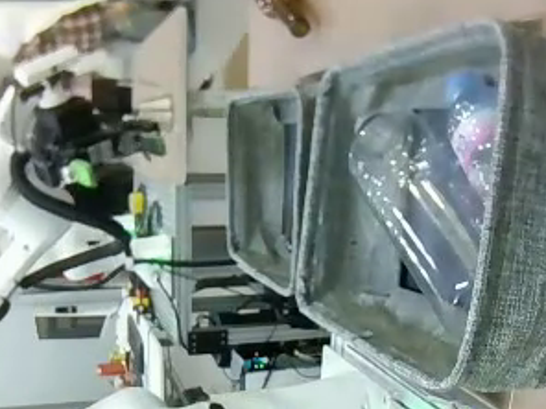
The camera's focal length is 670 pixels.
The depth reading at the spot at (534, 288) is 35.2 cm.
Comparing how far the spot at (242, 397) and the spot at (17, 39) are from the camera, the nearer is the spot at (242, 397).
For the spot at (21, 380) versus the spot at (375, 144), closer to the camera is the spot at (375, 144).
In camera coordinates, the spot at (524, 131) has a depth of 34.8 cm.
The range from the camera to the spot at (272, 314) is 232.2 cm.
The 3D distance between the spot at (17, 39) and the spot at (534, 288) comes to 521.1 cm.
